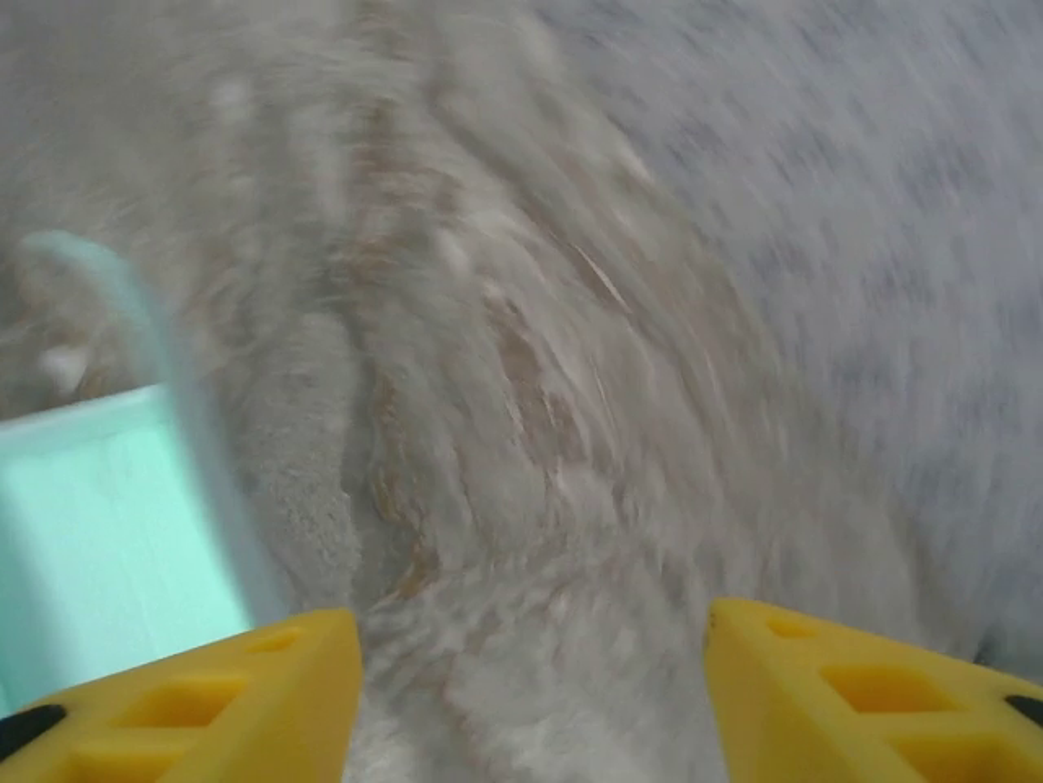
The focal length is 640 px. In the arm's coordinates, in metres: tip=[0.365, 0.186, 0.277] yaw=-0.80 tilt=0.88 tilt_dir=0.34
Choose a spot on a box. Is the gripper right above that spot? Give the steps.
Box: at (98, 539)
Where the gripper would land: (290, 621)
Gap right in the picture ≈ -0.088 m
Gap up in the picture ≈ 0.038 m
Picture right, in the arm's axes = (cos(yaw), sin(yaw)) = (cos(-0.80), sin(-0.80)) = (0.697, -0.717)
Picture up, in the arm's axes = (-sin(yaw), cos(yaw)) = (0.717, 0.697)
Move = gap right · picture right + gap up · picture up = -0.088 · (0.697, -0.717) + 0.038 · (0.717, 0.697) = (-0.034, 0.090) m
Target = tip + move = (0.365, 0.186) + (-0.034, 0.090) = (0.331, 0.276) m
Length of the move = √((-0.034)² + 0.090²) = 0.096 m
Lined up (within 0.02 m)? 0.096 ≥ 0.02, so no
